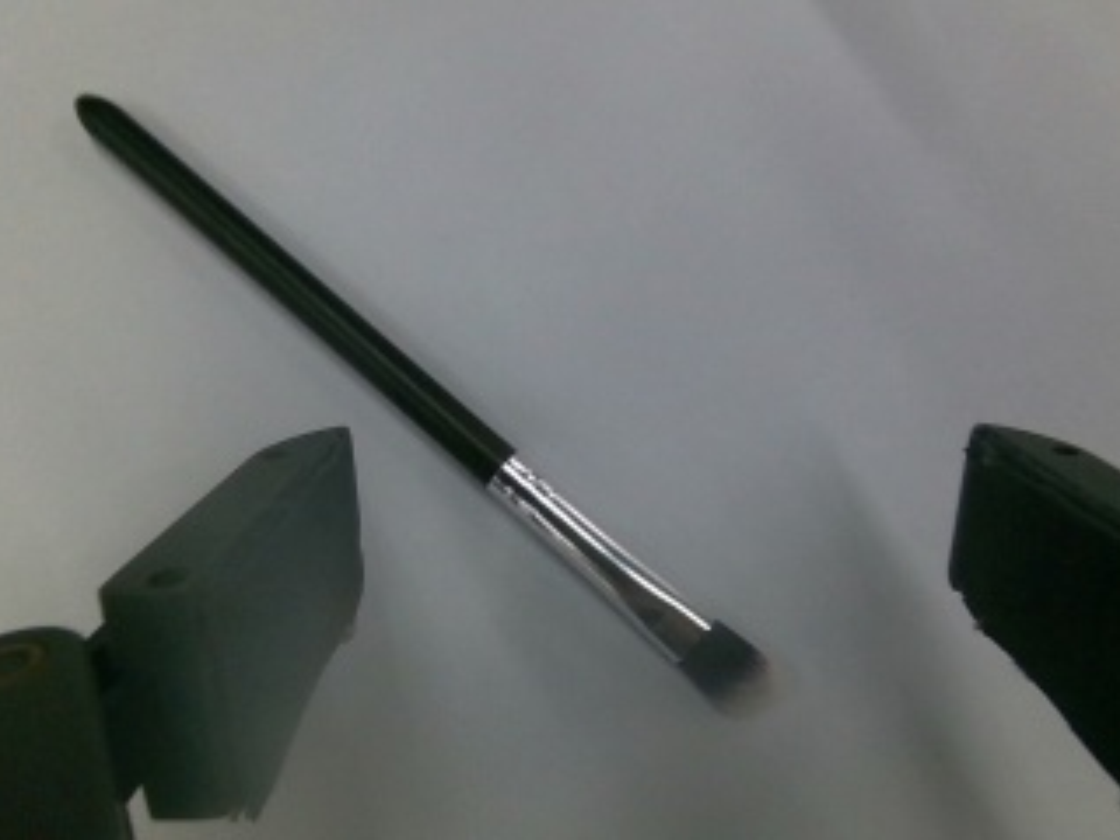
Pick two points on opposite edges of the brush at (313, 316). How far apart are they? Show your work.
Real span ≈ 15.0 cm
Edge pixels: (78, 116), (745, 683)
Span in the image = sqrt((745 - 78)^2 + (683 - 116)^2) = 875 px
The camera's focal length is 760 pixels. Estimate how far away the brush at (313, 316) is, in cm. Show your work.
Distance = focal length * real span / span in the image = 760 * 15.0 / 875 = 13.0 cm
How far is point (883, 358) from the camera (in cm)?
13.0
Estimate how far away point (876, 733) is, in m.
0.117
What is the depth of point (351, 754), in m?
0.117
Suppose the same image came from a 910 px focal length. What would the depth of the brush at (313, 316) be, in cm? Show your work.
Distance = focal length * real span / span in the image = 910 * 15.0 / 875 = 15.6 cm
